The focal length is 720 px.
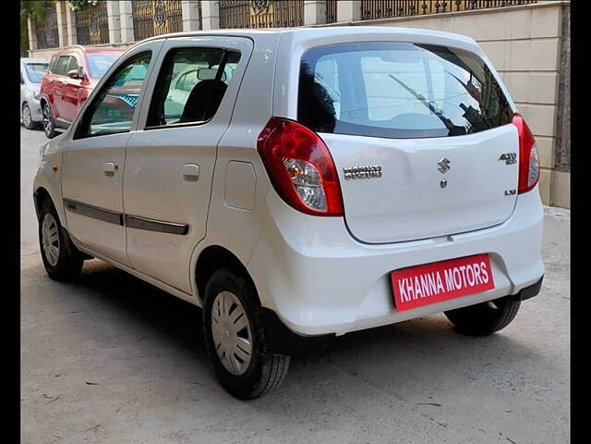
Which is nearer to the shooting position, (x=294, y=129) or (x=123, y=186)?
(x=294, y=129)

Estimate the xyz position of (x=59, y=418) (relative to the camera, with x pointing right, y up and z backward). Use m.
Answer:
(-1.09, -0.91, -3.34)

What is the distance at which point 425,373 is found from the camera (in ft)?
12.3

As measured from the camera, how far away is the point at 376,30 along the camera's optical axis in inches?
135

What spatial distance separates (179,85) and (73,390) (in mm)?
1722

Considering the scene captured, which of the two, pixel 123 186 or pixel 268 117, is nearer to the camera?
pixel 268 117

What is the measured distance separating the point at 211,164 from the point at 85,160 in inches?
62.0

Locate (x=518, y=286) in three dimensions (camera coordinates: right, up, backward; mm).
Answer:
(1127, -324, -3635)

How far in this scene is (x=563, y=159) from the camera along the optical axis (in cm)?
819

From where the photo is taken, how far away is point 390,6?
11.6 meters

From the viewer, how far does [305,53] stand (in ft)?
10.6

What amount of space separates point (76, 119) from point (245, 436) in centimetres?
279

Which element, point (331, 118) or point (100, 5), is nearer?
point (331, 118)

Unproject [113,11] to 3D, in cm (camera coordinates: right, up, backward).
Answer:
(-575, 663, -2269)

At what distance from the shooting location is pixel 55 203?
5223 millimetres

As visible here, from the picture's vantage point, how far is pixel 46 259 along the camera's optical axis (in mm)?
5562

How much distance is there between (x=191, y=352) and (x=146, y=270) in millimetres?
547

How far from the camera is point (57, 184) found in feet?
16.8

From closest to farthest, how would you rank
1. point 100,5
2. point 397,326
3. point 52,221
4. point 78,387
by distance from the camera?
point 78,387
point 397,326
point 52,221
point 100,5

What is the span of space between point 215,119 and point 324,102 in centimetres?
64

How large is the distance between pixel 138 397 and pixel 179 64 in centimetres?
182

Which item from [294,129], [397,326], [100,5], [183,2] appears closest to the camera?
[294,129]

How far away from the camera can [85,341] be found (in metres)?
4.28
